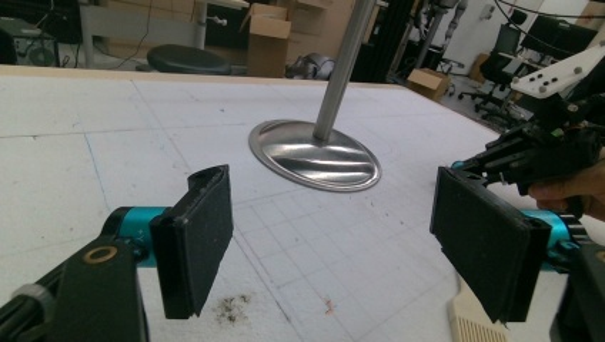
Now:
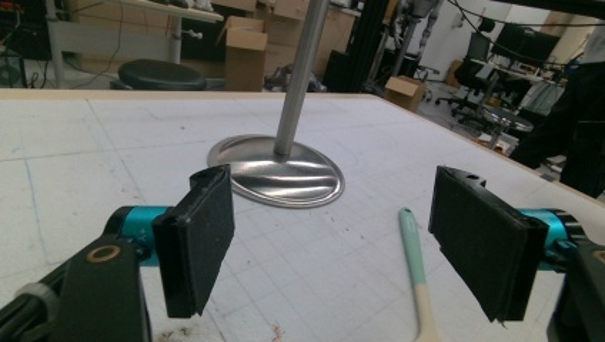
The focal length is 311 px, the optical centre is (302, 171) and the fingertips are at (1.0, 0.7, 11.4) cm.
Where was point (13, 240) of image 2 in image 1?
[84, 206]
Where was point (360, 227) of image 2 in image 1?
[399, 213]
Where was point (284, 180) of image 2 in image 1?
[324, 164]
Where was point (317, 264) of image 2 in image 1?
[361, 245]
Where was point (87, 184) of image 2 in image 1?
[141, 159]
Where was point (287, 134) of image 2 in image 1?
[327, 119]
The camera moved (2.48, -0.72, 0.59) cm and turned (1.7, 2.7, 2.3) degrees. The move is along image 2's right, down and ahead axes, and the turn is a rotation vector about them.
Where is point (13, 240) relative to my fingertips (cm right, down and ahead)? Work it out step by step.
In image 1: (84, 206)
Lens distortion: small
Without the rotation = (84, 206) rotated by (-1.7, -2.7, -2.3) degrees = (62, 226)
Parallax in x = 62 - 13 = 49 px
Pixels from centre = 62 - 302 = -240 px
Depth = (focal length * move right - pixels from centre * move ahead) / parallax = (311 * 2.48 - (-240) * 0.59) / 49 = (771.28 - (-141.6)) / 49 = 912.88 / 49 = 18.6 cm
Right of the camera: about -17.5 cm
Down from the camera: about 4.2 cm
Offset = (right, down, depth) - fingertips = (-17.5, 4.2, 18.6) - (1.0, 0.7, 11.4) = (-18.5, 3.5, 7.2) cm
If I closed now, would that point be between the fingertips? no
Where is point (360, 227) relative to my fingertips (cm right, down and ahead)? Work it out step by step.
In image 1: (399, 213)
Lens distortion: small
Without the rotation = (399, 213) rotated by (-1.7, -2.7, -2.3) degrees = (385, 218)
Parallax in x = 385 - 360 = 25 px
Pixels from centre = 385 - 302 = 83 px
Depth = (focal length * move right - pixels from centre * move ahead) / parallax = (311 * 2.48 - 83 * 0.59) / 25 = (771.28 - 48.97) / 25 = 722.31 / 25 = 28.9 cm
Right of the camera = (x - centre x) * depth / focal length = (360 - 302) * 28.9 / 311 = 5.4 cm
Down from the camera = (y - centre y) * depth / focal length = (227 - 171) * 28.9 / 311 = 5.2 cm
Offset = (right, down, depth) - fingertips = (5.4, 5.2, 28.9) - (1.0, 0.7, 11.4) = (4.4, 4.5, 17.5) cm
If I closed now, would that point be between the fingertips? no
